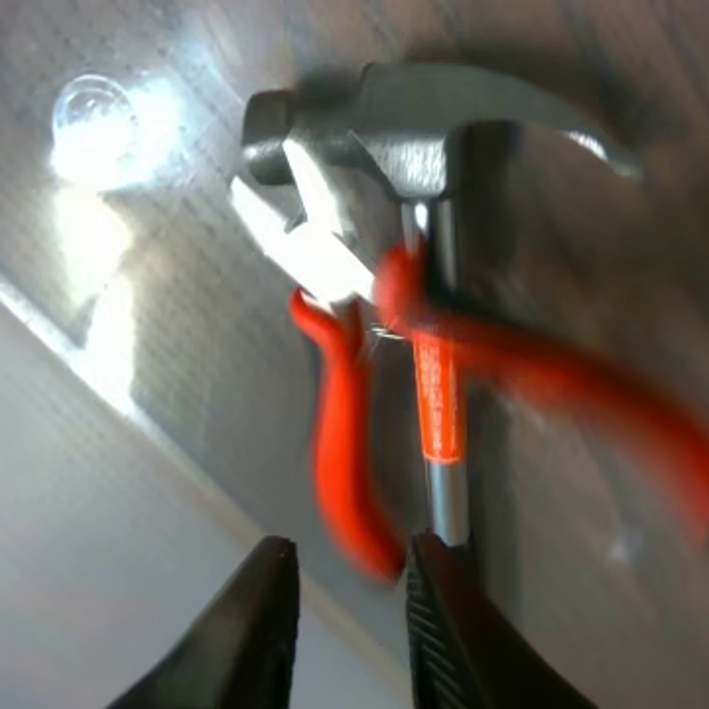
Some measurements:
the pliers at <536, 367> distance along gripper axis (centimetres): 5.2
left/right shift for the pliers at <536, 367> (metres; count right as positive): 0.042
